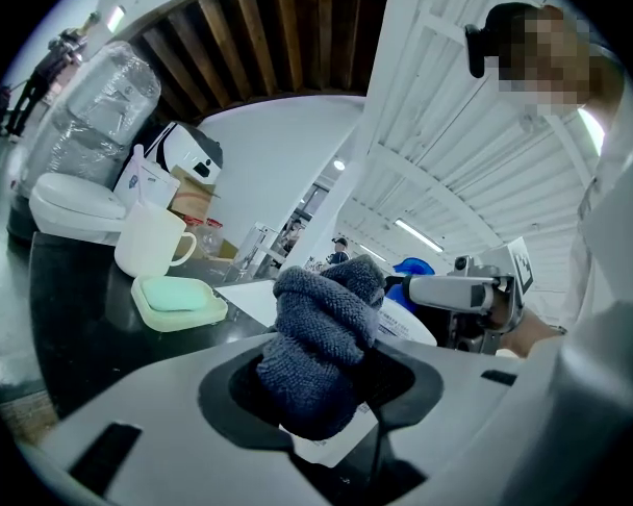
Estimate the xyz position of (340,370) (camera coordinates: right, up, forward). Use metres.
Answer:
(0.012, -0.057, 0.065)

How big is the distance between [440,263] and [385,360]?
504.1 cm

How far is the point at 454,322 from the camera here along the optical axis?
14.7 centimetres

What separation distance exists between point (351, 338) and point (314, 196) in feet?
19.818

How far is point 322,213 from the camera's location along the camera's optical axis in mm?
2089

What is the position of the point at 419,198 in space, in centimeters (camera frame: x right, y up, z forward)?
(175.7, 94.8, 232.7)

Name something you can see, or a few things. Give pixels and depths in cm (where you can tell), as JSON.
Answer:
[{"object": "bunched dark grey cloth", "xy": [322, 334], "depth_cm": 6.5}, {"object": "labelled bottle", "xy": [405, 328]}]

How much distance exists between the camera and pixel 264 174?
1255 mm

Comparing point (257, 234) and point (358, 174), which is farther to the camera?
point (358, 174)

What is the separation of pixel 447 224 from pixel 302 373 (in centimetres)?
339.6

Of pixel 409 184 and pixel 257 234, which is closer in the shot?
pixel 257 234

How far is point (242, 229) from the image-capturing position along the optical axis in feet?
4.014

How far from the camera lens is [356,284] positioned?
0.081m

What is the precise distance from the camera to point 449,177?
160.1 centimetres

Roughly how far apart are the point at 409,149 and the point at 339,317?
2.422m

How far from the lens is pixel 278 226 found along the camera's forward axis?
1.234m

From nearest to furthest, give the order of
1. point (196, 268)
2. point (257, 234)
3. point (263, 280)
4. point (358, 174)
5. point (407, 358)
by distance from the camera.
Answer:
point (407, 358)
point (196, 268)
point (257, 234)
point (263, 280)
point (358, 174)

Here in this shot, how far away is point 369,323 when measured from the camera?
71 millimetres
